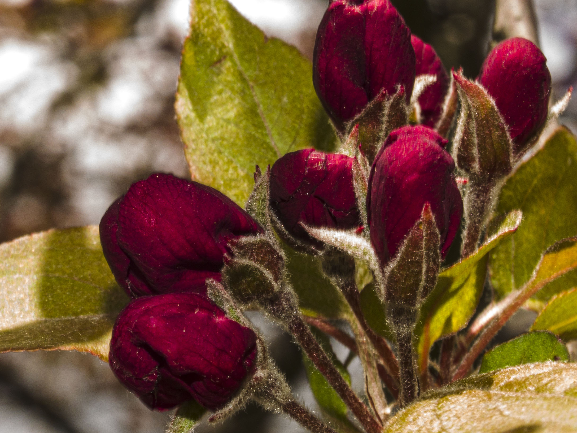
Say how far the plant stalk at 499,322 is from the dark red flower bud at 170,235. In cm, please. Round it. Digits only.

4

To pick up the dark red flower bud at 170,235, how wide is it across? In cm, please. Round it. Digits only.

1

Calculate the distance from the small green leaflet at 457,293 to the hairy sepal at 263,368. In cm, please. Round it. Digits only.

2

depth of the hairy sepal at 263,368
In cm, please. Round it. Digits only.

7

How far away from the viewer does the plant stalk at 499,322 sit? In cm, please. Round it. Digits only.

8

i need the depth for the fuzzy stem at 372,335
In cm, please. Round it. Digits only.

8

